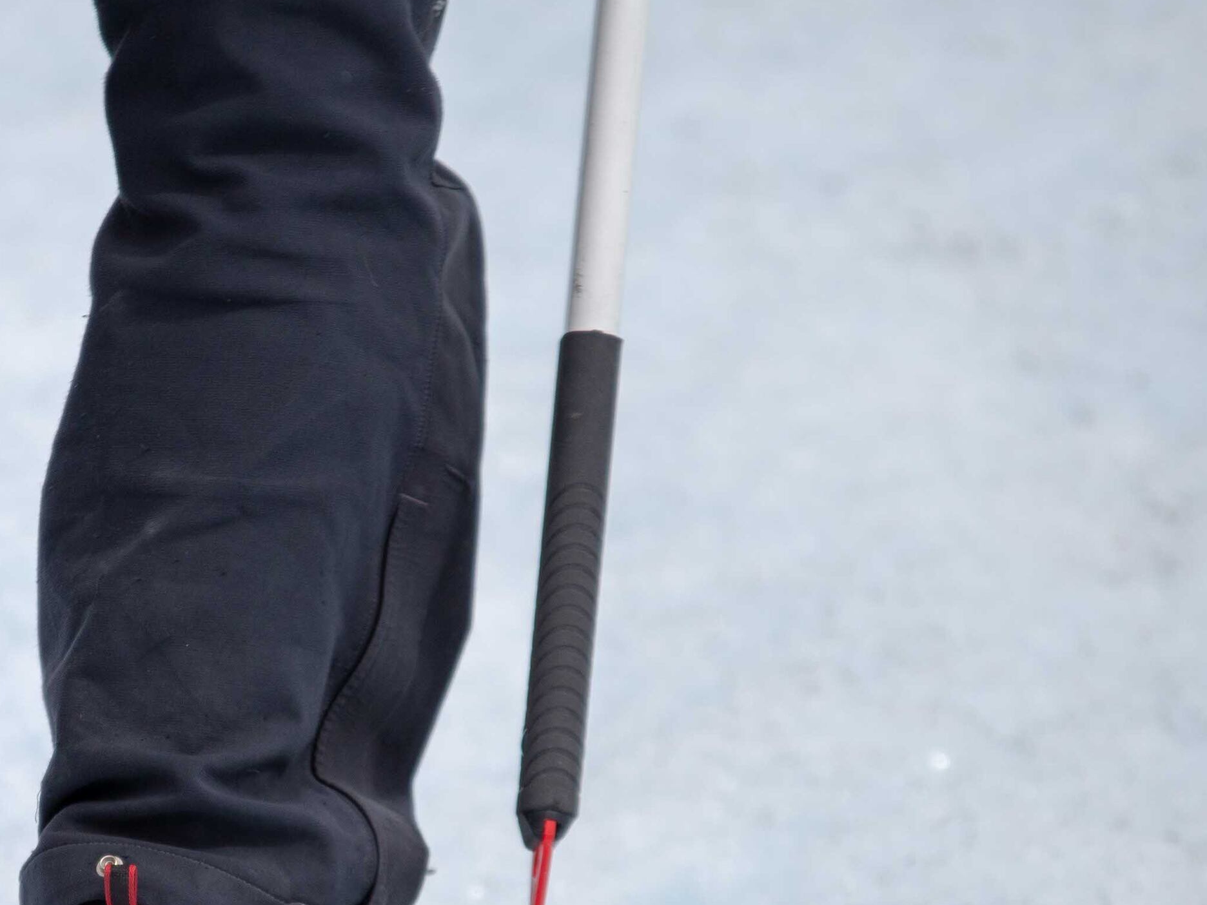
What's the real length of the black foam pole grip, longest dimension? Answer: ~8.0 inches
